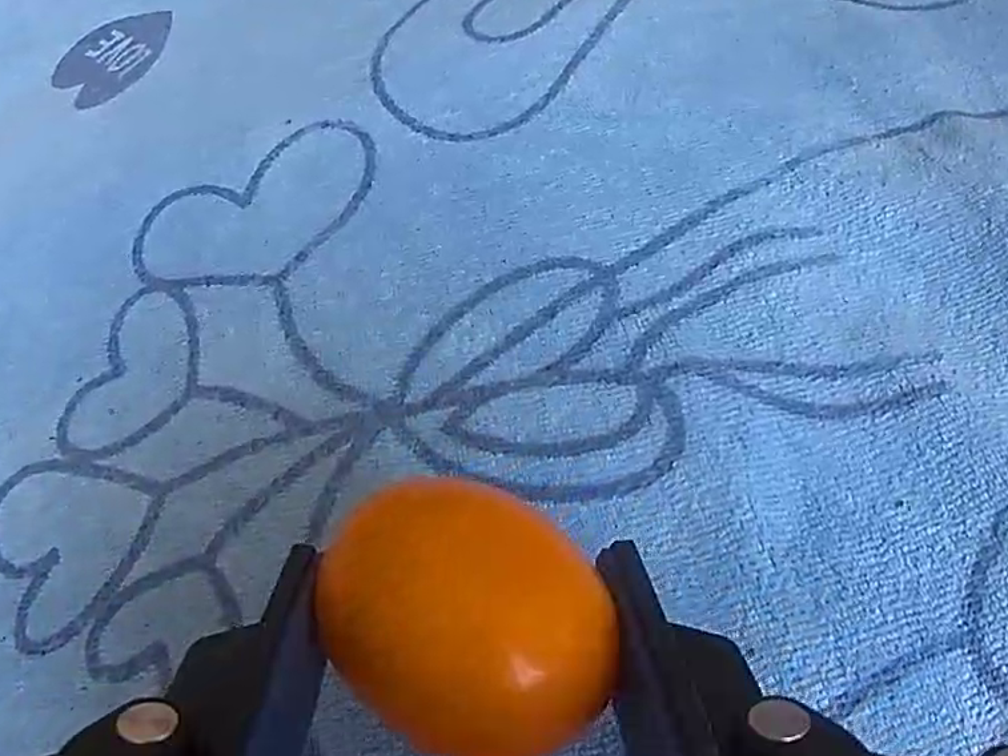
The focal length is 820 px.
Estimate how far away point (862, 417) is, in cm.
14.7
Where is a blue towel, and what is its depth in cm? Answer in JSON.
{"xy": [718, 196], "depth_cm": 19.5}
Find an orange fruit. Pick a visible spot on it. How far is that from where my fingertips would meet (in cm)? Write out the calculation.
Where the fingertips would meet: at (468, 581), depth ≈ 12.9 cm
Orange fruit: at (458, 610), depth ≈ 9.7 cm
Ahead = object depth − fingertip depth = 9.7 − 12.9 = -3.2 cm
Right of the fingertips ≈ -0.2 cm
Down from the fingertips ≈ -0.5 cm
Straight-line distance = √(ahead² + right² + down²) = √((-3.2)² + (-0.2)² + (-0.5)²) = 3.2 cm
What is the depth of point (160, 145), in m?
0.26
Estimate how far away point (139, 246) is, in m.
0.23
